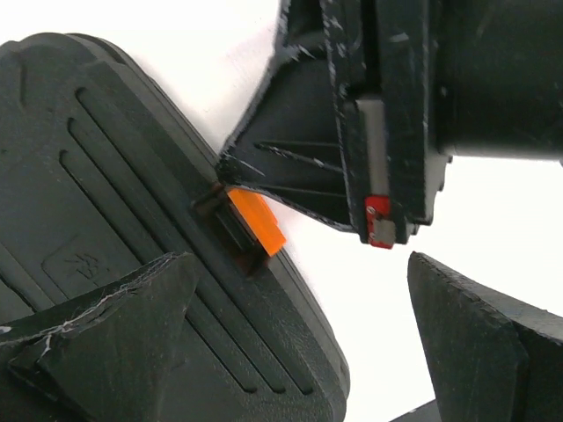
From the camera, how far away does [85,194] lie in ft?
0.575

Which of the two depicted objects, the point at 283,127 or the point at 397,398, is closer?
the point at 283,127

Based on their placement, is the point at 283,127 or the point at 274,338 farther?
the point at 274,338

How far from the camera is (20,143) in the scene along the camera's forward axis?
0.172m

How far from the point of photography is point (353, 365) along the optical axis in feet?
0.861

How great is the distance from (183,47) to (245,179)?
0.369ft

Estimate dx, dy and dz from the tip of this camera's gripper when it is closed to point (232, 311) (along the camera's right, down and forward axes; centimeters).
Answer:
(-2.8, 2.8, 4.3)

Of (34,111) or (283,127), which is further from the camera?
(34,111)

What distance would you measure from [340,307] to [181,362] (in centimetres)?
11.0

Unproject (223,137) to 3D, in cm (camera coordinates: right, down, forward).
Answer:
(-3.7, -4.5, 23.9)

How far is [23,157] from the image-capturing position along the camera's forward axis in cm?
17.3

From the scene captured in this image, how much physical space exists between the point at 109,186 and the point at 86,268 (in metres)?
0.042

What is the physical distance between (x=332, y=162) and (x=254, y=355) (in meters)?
0.116

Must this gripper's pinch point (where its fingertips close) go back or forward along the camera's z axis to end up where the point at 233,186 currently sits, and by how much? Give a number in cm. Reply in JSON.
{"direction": "forward", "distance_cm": 2.9}

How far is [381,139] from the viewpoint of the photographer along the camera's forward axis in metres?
0.109

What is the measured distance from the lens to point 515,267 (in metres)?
0.239

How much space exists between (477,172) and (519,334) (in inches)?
7.16

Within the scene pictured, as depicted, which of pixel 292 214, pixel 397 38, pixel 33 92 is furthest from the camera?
pixel 292 214

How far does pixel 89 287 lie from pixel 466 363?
167 millimetres

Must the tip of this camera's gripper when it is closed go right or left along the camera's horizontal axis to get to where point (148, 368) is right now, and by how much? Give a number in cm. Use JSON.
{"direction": "left", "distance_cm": 4.2}

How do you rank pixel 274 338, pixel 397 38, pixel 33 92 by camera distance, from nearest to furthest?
1. pixel 397 38
2. pixel 33 92
3. pixel 274 338

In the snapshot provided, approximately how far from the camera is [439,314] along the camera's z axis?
112 millimetres

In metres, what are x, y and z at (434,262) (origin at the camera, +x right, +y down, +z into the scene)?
(0.050, 0.017, 0.124)

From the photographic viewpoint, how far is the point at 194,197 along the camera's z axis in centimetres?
17.9

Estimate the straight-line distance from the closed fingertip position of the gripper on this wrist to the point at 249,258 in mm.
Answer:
47

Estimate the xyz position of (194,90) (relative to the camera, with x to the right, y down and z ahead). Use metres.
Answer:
(-0.053, -0.073, 0.235)

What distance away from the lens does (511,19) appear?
8.7 cm
